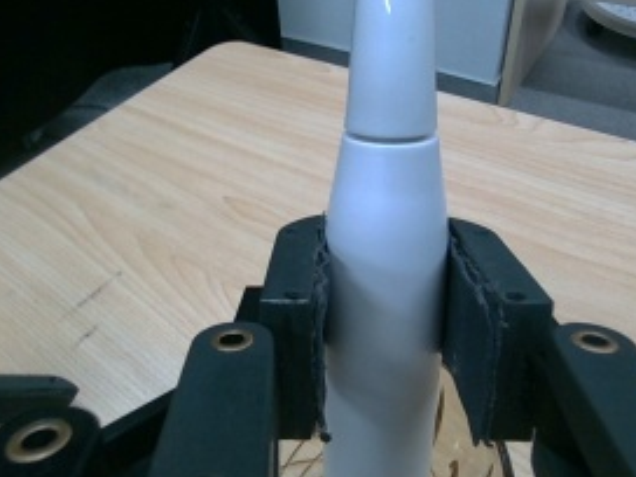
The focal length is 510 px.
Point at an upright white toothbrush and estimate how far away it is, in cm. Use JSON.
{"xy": [382, 298], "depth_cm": 8.7}
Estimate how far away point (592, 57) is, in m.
1.559
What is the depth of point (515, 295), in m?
0.074
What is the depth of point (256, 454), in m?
0.051
